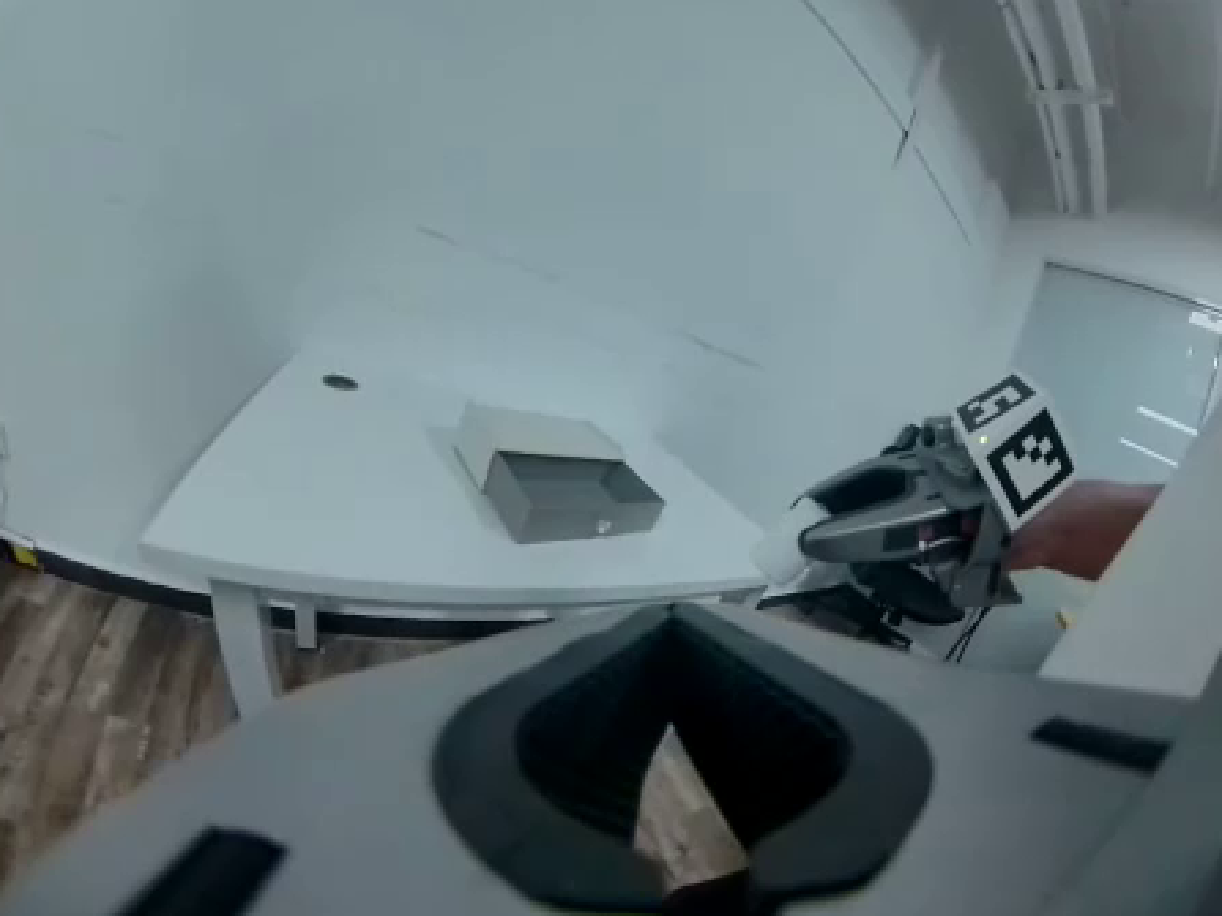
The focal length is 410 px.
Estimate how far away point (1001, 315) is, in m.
2.011
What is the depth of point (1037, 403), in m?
0.202
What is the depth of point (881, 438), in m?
1.888
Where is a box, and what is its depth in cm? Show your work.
Position in the image: (556, 479)
Endpoints: (467, 469), (656, 497)
Apparent size = √((656 − 467)² + (497 − 469)²) = 191 px
True size ≈ 28.3 cm
Distance = focal length × true size / apparent size = 410 × 28.3 / 191 = 60.7 cm
